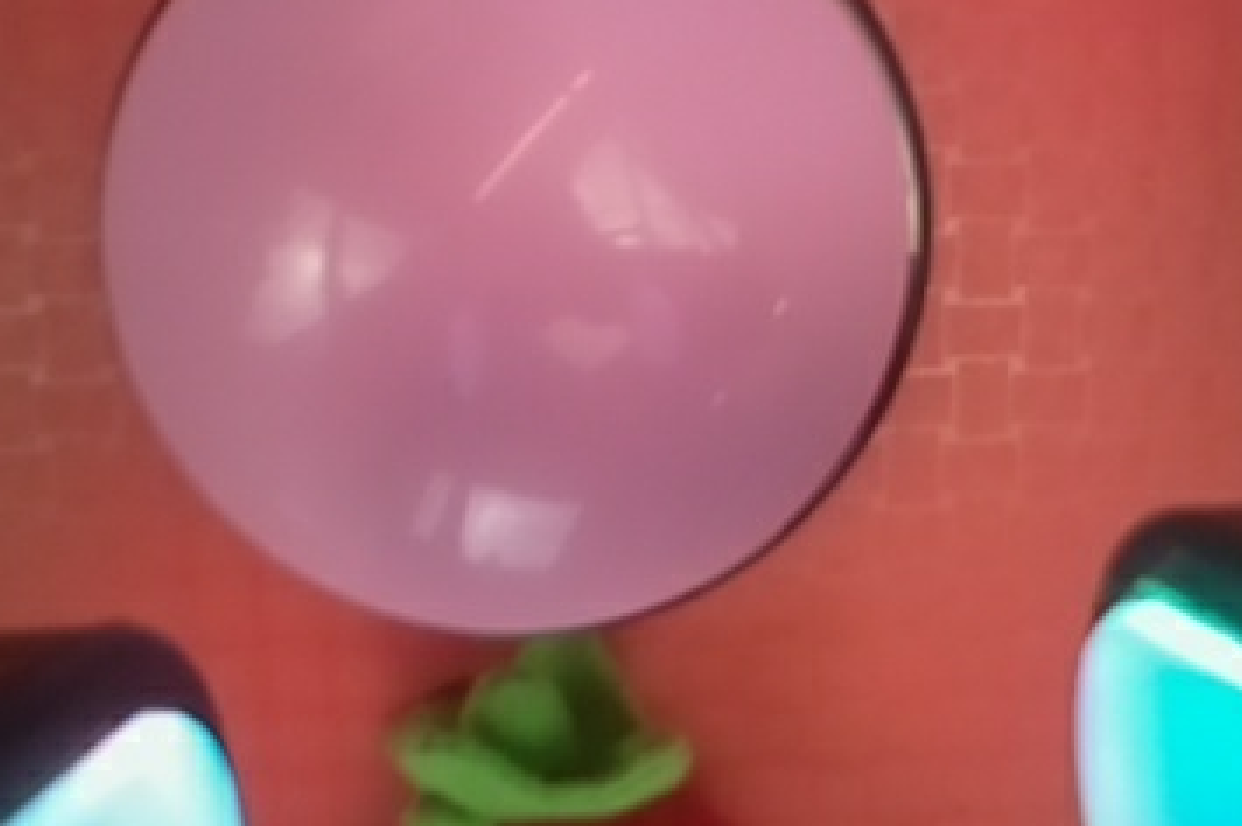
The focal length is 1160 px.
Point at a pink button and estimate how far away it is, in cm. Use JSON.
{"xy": [512, 201], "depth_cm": 9.9}
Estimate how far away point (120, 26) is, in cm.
12.7
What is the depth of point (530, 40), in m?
0.098
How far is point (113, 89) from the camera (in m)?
0.127
